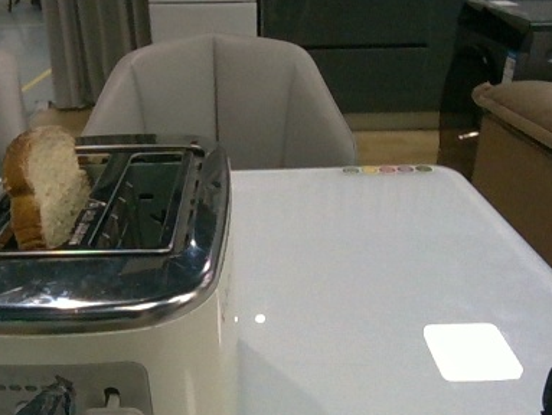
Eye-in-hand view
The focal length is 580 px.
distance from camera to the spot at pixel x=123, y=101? about 100.1 cm
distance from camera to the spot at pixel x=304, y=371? about 48.8 cm
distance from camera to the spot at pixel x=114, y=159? about 41.4 cm
